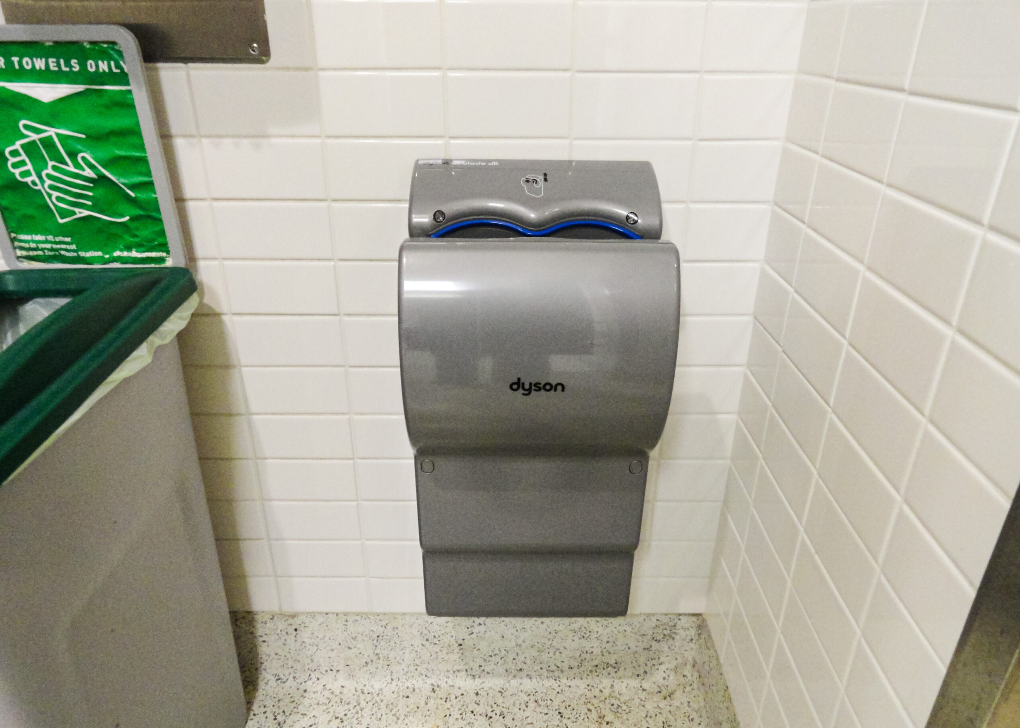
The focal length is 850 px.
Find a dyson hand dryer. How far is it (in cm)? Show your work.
Position in the image: (534, 379)
Edge pixels: (527, 615), (543, 162)
Apparent size = sqrt((543 - 527)**2 + (615 - 162)**2) = 453 px
Real size ~ 57.0 cm
Distance = focal length * real size / apparent size = 850 * 57.0 / 453 = 107.0 cm
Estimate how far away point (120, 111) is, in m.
1.185
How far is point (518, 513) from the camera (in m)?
1.190
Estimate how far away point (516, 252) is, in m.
1.011
